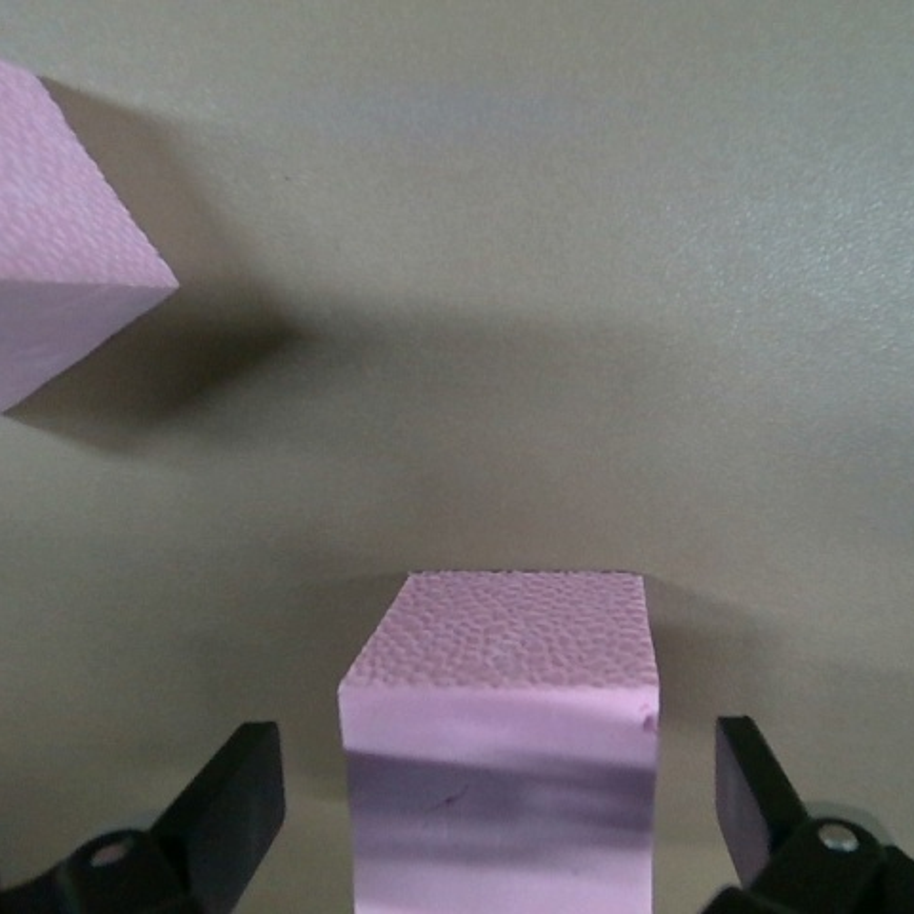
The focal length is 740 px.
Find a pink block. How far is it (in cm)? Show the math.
Location: (499, 695)
Edges: (345, 743), (655, 743)
Size in the image = 655 - 345 = 310 px
True size ≈ 5.8 cm
Depth = focal length × true size / size in the image = 740 × 5.8 / 310 = 13.8 cm
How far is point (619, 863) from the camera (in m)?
0.14
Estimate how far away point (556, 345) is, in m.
0.18
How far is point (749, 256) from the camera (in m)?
0.17
